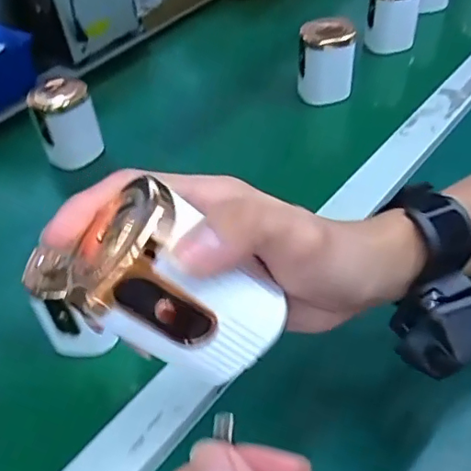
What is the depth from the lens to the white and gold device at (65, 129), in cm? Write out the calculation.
Edges: (48, 75), (83, 169)
Physical span across the view ≈ 10.5 cm
Span in pixels = √((83 - 48)² + (169 - 75)²) = 100 px
Focal length ≈ 540 px
Distance from the camera = focal length × physical span / span in pixels = 540 × 10.5 / 100 = 56.7 cm
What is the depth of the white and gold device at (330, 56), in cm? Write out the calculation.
Edges: (328, 17), (325, 107)
Physical span across the view ≈ 9.7 cm
Span in pixels = √((328 - 325)² + (107 - 17)²) = 90 px
Distance from the camera = focal length × physical span / span in pixels = 540 × 9.7 / 90 = 58.2 cm
